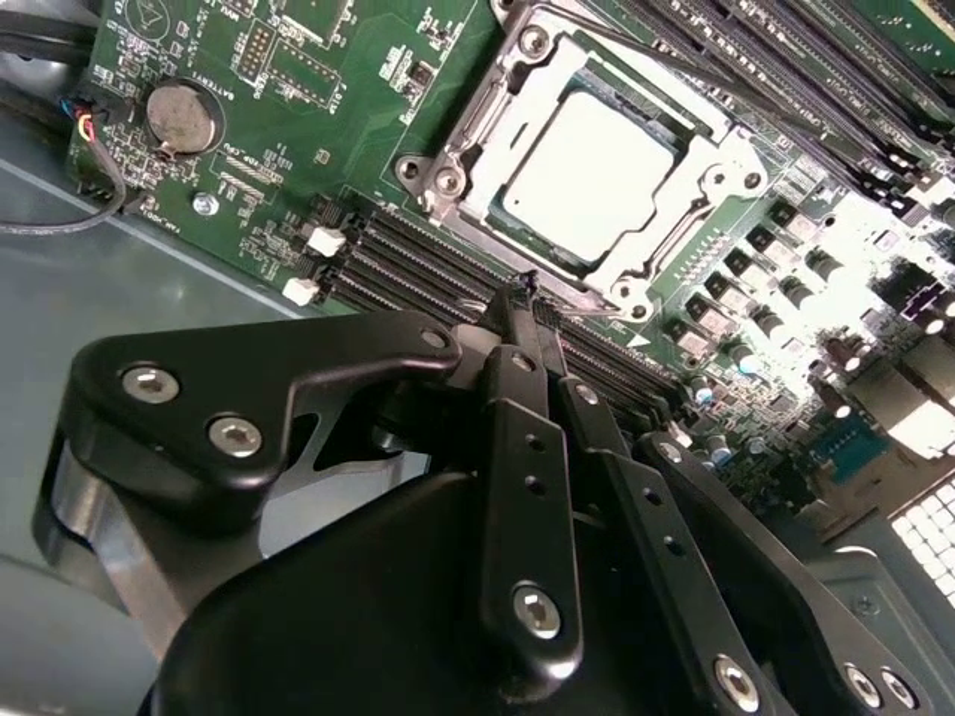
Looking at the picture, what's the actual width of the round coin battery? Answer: 0.9 inches.
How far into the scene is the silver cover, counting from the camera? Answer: 7.0 inches.
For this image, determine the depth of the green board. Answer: 7.0 inches.
